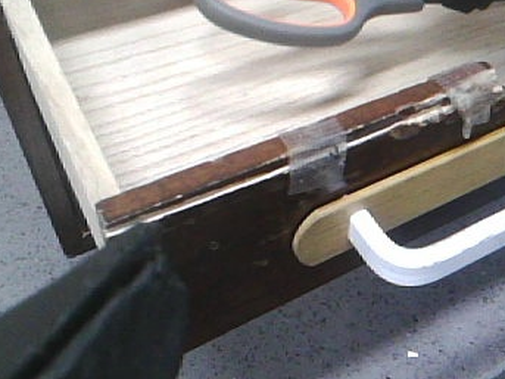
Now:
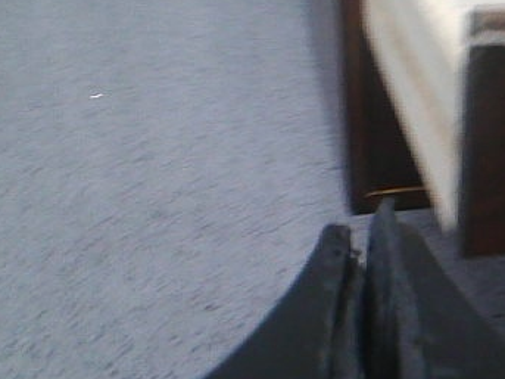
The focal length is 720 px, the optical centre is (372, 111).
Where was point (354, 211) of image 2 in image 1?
[69, 254]
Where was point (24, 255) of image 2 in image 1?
out of view
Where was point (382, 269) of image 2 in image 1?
on the gripper
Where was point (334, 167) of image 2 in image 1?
[37, 202]
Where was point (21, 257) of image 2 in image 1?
out of view
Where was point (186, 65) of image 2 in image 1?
out of view
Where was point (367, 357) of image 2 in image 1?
on the gripper
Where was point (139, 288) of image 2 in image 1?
out of view
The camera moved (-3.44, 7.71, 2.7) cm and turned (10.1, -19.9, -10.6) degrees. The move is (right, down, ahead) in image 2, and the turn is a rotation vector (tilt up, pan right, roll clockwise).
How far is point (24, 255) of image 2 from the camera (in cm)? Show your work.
In image 1: out of view, so can't triangulate
Depth ≈ 37.6 cm
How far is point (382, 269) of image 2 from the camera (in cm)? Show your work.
In image 1: it moves with the camera, so can't triangulate
Depth ≈ 10.6 cm
